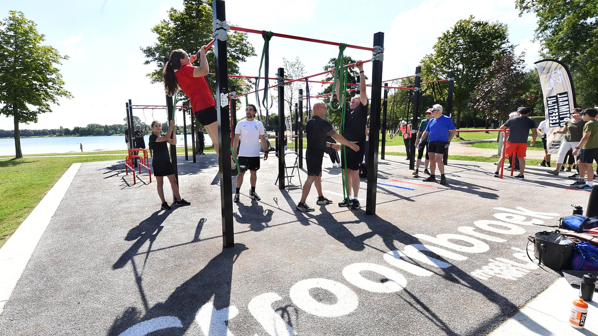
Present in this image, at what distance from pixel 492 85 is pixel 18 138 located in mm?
32189

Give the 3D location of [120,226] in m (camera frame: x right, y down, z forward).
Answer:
(-2.62, 0.86, 4.27)

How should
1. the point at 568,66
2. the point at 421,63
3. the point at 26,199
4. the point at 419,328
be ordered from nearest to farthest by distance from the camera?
the point at 419,328 < the point at 26,199 < the point at 568,66 < the point at 421,63

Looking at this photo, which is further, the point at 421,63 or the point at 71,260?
the point at 421,63

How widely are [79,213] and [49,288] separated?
2836 mm

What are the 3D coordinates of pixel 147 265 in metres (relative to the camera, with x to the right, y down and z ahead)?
(-1.54, 0.99, 2.97)

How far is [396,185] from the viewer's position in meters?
6.94

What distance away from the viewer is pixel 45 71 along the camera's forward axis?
702 inches

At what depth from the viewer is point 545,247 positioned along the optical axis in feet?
9.14

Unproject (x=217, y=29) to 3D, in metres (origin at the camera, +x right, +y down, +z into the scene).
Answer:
(-0.86, -1.47, 3.08)

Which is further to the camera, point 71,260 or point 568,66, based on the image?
point 568,66

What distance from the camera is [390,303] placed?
2.25m

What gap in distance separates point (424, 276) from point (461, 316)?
23.1 inches

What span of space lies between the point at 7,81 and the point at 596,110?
24.6 metres

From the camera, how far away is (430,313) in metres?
2.14

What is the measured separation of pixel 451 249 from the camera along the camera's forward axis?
127 inches

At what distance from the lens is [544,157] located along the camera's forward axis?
415 inches

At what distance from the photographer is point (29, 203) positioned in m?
5.48

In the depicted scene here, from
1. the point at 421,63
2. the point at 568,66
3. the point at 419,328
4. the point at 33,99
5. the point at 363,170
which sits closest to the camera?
the point at 419,328

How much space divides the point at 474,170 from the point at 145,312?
31.5 feet

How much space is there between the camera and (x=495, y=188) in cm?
638

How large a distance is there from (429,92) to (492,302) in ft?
101

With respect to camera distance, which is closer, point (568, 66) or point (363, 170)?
point (363, 170)
